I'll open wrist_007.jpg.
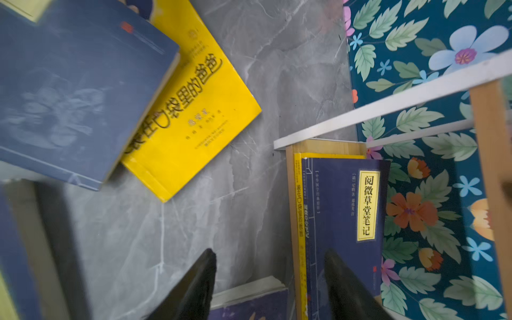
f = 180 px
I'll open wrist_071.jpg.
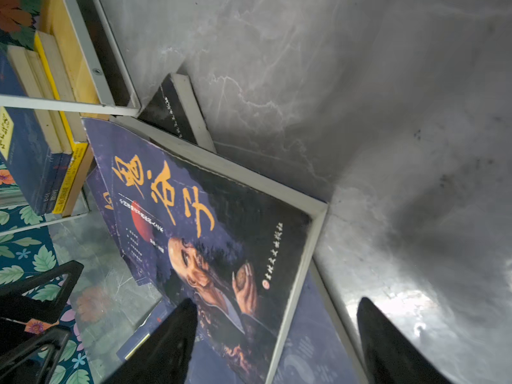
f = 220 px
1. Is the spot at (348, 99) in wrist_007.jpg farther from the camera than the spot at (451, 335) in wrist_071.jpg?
yep
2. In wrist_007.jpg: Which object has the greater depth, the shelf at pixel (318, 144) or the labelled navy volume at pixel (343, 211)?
shelf
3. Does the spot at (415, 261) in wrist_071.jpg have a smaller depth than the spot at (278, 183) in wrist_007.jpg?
yep
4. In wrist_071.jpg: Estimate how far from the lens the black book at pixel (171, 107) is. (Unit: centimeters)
17.4
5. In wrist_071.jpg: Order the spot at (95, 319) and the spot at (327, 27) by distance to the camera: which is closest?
spot at (327, 27)
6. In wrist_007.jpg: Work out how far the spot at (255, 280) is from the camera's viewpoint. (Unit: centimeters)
22.7
